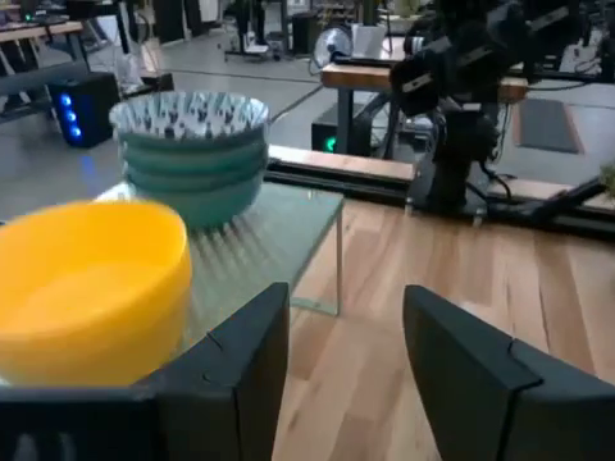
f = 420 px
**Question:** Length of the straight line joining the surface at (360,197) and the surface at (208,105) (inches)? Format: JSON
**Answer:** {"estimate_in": 17}

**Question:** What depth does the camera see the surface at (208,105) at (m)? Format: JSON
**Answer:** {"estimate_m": 0.36}

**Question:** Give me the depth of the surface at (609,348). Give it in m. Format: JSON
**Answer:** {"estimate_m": 0.44}

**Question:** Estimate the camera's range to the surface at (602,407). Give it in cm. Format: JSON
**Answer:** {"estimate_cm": 4}

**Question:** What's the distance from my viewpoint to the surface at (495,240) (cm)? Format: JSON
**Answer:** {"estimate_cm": 63}

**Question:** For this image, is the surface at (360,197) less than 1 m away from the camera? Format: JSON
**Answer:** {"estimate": true}

